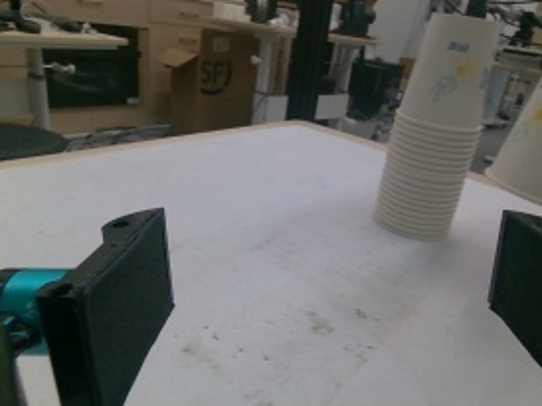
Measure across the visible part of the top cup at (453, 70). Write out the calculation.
Actual span: about 5.5 cm
Opposite edges: (416, 62), (487, 78)
Span in pixels = sqrt((487 - 416)^2 + (78 - 62)^2) = 73 px
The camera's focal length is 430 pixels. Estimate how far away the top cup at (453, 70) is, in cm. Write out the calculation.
Distance = focal length * actual span / span in pixels = 430 * 5.5 / 73 = 32.4 cm
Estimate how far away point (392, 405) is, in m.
0.21
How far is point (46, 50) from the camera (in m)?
2.16
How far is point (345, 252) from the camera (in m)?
0.34
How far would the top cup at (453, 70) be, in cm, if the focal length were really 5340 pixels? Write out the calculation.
Distance = focal length * actual span / span in pixels = 5340 * 5.5 / 73 = 402.3 cm
